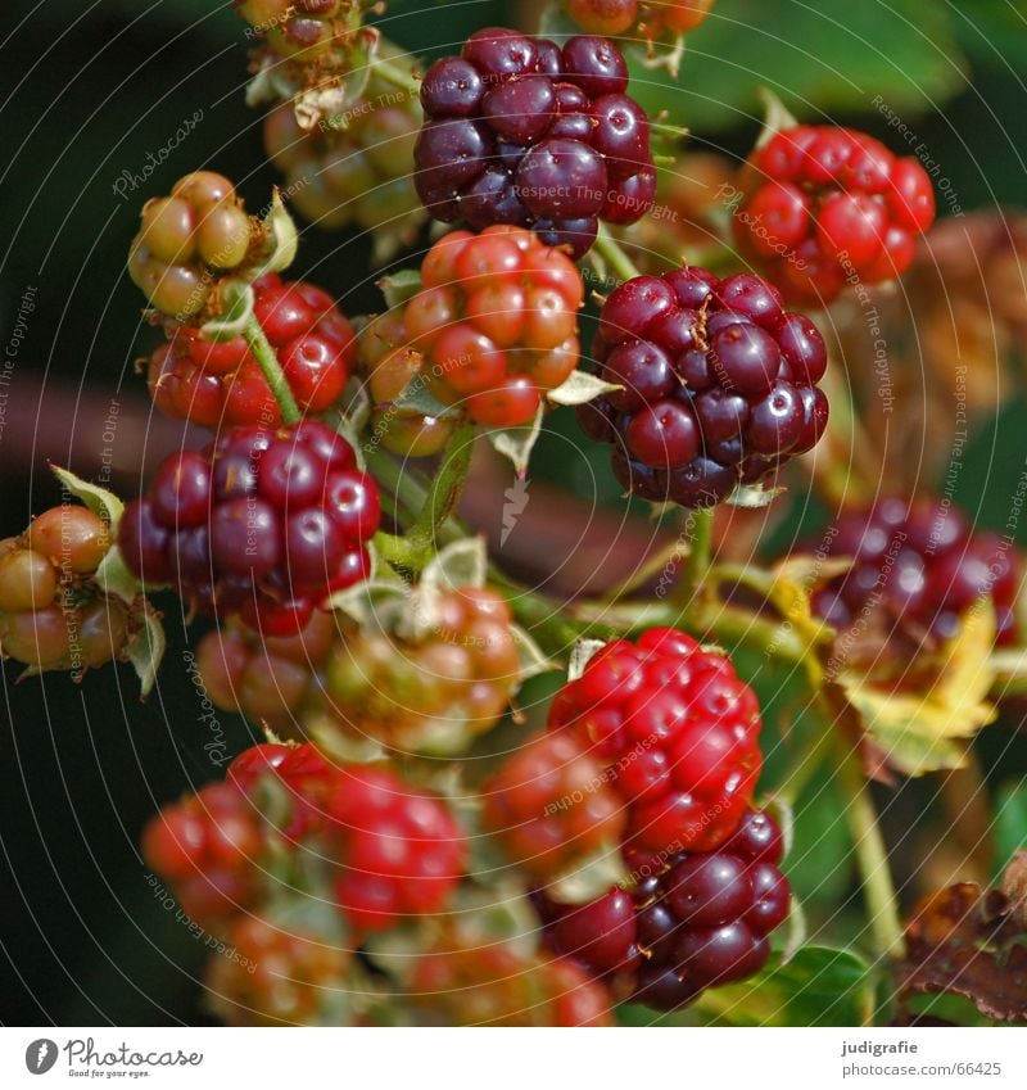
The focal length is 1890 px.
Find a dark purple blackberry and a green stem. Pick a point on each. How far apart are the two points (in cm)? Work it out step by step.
Dark purple blackberry: at (256, 524), depth ≈ 10.9 cm
Green stem: at (869, 856), depth ≈ 13.1 cm
Difference in the image plane ≈ 4.5 cm
Depth difference = 13.1 − 10.9 = 2.2 cm
Straight-line distance = √(difference in the image plane² + depth difference²) = √(4.5² + 2.2²) = 5.0 cm
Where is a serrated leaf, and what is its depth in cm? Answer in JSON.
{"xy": [796, 993], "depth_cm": 13.0}
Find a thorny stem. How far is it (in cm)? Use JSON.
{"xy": [271, 370], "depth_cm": 11.4}
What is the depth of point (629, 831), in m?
0.12
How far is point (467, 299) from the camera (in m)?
0.11
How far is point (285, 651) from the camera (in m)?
0.12
